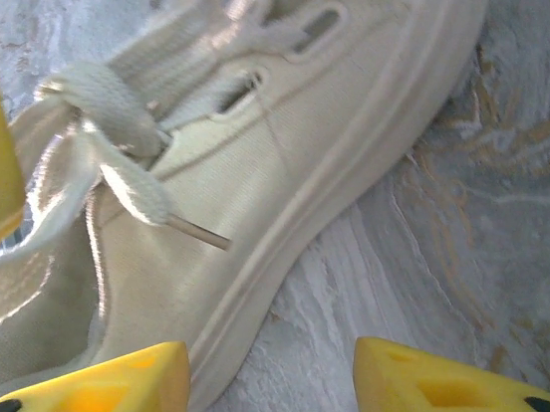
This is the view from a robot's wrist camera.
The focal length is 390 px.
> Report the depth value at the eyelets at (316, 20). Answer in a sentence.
The eyelets at (316, 20) is at a depth of 125 millimetres.
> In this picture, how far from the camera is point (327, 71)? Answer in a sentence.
The distance between the lens and point (327, 71) is 122 millimetres.
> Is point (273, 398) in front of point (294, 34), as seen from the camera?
No.
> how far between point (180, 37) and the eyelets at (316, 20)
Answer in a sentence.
The real-world distance between point (180, 37) and the eyelets at (316, 20) is approximately 43 millimetres.
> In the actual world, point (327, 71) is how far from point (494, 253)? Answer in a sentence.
The real-world distance between point (327, 71) and point (494, 253) is approximately 84 millimetres.
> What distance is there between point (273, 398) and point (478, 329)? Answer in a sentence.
The real-world distance between point (273, 398) and point (478, 329) is approximately 88 millimetres.
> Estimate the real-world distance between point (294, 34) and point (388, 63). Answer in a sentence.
Between point (294, 34) and point (388, 63), the distance is 31 millimetres.
